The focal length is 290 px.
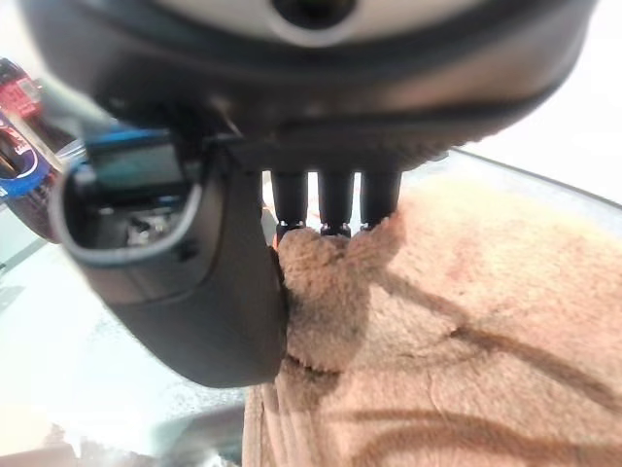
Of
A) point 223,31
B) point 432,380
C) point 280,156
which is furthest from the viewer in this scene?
point 432,380

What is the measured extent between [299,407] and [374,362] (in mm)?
28

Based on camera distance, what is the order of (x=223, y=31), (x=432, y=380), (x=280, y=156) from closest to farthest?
(x=223, y=31) < (x=280, y=156) < (x=432, y=380)

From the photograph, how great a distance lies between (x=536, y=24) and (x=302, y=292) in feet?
0.23

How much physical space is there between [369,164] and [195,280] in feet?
0.15

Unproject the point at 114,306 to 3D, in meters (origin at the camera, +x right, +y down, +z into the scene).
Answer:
(-0.042, 0.013, 0.062)

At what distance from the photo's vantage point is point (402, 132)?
5.5cm

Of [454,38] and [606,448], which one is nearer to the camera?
[454,38]

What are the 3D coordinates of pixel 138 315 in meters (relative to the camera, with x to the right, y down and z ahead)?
(-0.038, 0.016, 0.064)

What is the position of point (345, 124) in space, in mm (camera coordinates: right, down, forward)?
(6, -22, 53)

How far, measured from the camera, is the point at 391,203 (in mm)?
103

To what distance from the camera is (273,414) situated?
95 mm

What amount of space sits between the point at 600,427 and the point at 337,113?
11.1 centimetres

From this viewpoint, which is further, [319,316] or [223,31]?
[319,316]

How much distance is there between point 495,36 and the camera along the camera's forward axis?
4.2 cm

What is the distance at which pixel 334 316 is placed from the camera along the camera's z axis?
3.26 inches

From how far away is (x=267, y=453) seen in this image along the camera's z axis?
0.317 ft

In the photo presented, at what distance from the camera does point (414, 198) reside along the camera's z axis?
4.42 inches

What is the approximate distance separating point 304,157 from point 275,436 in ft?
0.29

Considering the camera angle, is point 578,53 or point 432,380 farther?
point 432,380

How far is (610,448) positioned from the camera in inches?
3.21

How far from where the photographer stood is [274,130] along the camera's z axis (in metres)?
0.06

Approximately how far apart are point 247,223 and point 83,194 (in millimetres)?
32
